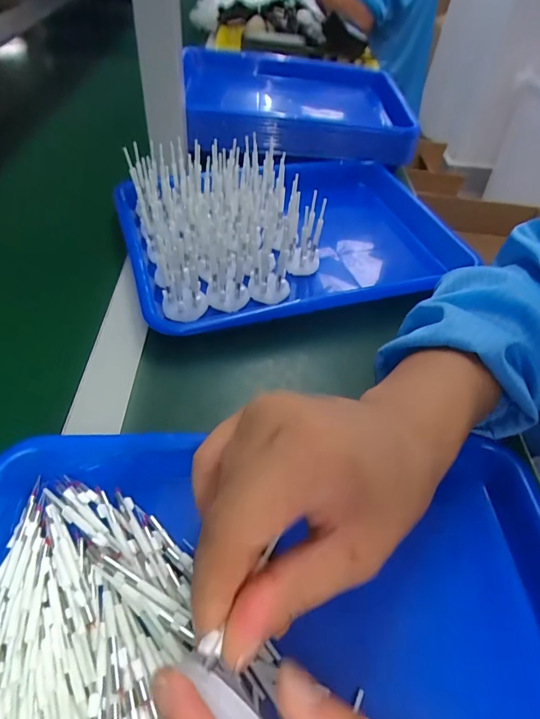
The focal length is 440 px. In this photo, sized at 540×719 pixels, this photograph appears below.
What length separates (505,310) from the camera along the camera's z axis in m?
0.290

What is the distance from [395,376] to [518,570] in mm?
152

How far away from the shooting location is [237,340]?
376 millimetres

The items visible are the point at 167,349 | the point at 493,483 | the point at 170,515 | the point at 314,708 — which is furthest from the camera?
the point at 167,349

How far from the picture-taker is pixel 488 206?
1129 mm

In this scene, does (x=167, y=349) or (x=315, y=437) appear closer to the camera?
(x=315, y=437)

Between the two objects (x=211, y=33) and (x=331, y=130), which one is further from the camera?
(x=211, y=33)

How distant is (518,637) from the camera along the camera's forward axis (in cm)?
26.8

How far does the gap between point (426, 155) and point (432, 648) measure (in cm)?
134.3

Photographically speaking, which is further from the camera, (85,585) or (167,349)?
(167,349)

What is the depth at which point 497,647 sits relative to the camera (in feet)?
0.878

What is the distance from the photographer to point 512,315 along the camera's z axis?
286mm

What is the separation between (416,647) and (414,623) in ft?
0.045

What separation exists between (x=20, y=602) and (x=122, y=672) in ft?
0.210

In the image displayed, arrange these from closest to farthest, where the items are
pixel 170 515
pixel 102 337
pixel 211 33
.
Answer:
pixel 170 515, pixel 102 337, pixel 211 33

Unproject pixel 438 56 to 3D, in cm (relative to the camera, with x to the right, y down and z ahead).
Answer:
(80.7, -145.2, 208.2)

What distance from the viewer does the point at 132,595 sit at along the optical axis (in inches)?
8.87

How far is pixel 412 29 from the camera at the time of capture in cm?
179.4

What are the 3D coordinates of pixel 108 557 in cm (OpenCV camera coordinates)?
(-8.7, 10.7, 23.4)

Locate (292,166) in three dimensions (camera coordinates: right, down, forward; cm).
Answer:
(2.8, -23.7, 53.3)

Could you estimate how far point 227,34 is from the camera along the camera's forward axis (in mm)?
921

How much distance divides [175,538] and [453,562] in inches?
7.40

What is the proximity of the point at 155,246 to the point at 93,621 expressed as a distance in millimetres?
304
